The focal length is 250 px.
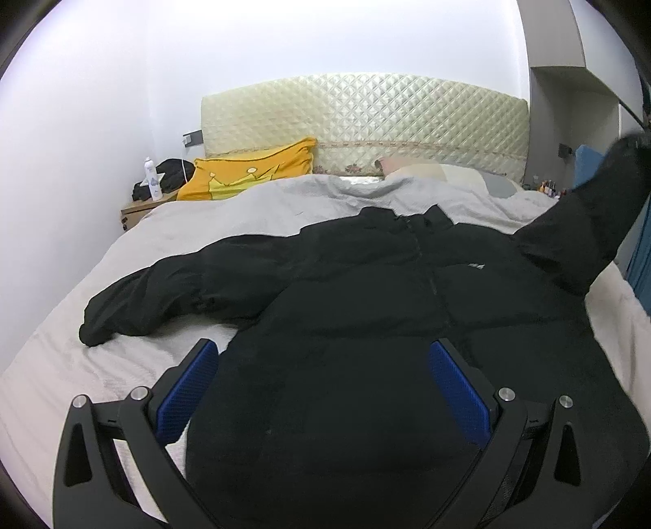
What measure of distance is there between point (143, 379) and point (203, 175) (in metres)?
0.969

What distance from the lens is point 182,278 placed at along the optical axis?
351 millimetres

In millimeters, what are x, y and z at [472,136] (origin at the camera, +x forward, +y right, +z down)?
(926, 711, -635)

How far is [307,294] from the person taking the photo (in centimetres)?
34.0

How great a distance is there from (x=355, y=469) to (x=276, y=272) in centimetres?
28.8

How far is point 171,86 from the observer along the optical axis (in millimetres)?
974

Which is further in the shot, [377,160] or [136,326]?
[377,160]

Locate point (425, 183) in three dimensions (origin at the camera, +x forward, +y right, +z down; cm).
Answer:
(70.8, 31.7, -26.6)

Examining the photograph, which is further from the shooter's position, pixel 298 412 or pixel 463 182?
pixel 463 182

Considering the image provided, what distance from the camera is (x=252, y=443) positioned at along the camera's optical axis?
0.543ft

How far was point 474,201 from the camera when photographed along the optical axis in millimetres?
644

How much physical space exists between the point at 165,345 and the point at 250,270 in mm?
186

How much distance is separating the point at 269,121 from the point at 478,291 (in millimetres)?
1126

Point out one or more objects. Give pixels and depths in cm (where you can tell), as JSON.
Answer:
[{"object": "nightstand", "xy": [134, 212], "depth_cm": 100.2}, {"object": "bed", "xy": [61, 370]}]

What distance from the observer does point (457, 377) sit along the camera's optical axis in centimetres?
8.0

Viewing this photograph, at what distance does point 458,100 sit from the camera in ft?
2.785

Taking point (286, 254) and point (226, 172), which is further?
point (226, 172)

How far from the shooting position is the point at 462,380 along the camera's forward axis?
7.6cm
